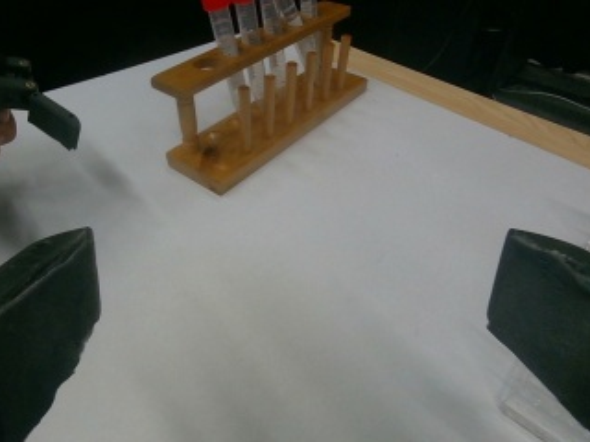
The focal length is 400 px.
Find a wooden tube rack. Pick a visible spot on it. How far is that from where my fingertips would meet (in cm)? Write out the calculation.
Where the fingertips would meet: pixel (283, 244), depth ≈ 11.2 cm
Wooden tube rack: pixel (222, 151), depth ≈ 35.2 cm
Ahead = object depth - fingertip depth = 35.2 - 11.2 = 24.0 cm
Right of the fingertips ≈ -3.5 cm
Down from the fingertips ≈ -6.7 cm
Total distance = √(ahead² + right² + down²) = √(24.0² + (-3.5)² + (-6.7)²) = 25.2 cm
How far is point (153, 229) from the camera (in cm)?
30.7
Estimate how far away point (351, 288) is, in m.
0.262
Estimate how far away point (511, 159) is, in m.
0.355
